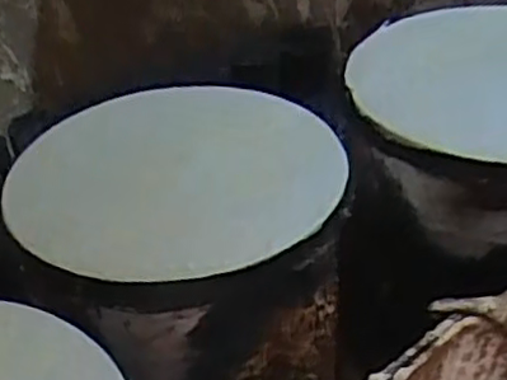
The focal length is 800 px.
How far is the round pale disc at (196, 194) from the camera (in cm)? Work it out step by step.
Edges: (1, 208), (349, 164)
Real size ~ 39.9 cm
Apparent size = sqrt((349 - 1)**2 + (208 - 164)**2) = 351 px
Distance from the camera = focal length * real size / apparent size = 800 * 39.9 / 351 = 90.9 cm
